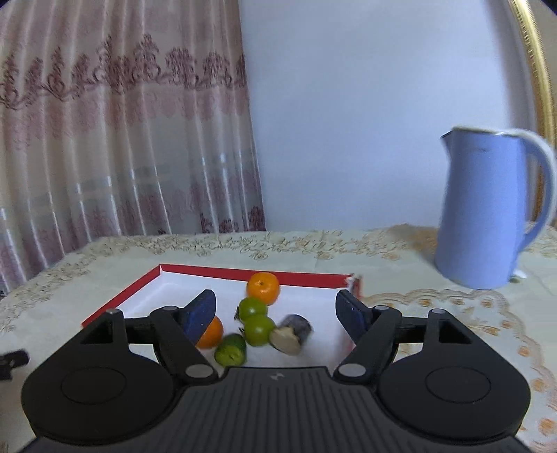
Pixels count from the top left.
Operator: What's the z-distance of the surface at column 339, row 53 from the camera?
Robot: 83.3 centimeters
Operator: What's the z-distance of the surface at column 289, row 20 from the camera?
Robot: 88.2 centimeters
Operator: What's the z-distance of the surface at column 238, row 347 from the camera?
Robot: 23.3 centimeters
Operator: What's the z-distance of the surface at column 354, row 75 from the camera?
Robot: 83.9 centimeters
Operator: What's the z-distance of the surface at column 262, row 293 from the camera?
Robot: 32.0 centimeters
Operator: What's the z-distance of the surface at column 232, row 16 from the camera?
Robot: 98.5 centimeters
